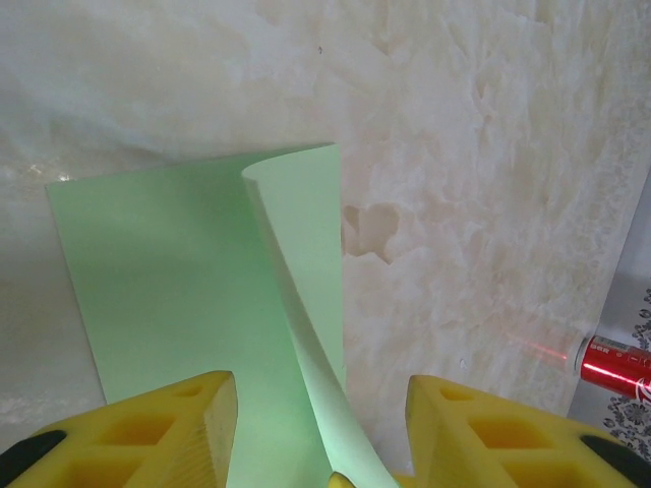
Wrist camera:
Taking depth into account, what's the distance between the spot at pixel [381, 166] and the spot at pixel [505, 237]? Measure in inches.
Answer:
About 6.2 inches.
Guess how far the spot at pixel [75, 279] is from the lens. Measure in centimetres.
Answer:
Somewhere near 10.5 centimetres.
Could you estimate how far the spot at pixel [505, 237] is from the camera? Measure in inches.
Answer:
Looks like 11.4 inches.
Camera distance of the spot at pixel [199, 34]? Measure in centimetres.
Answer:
The camera is 11.2 centimetres from the spot at pixel [199, 34].
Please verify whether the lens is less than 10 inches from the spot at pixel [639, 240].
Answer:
No.
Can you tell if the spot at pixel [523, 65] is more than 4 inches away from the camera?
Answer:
Yes.
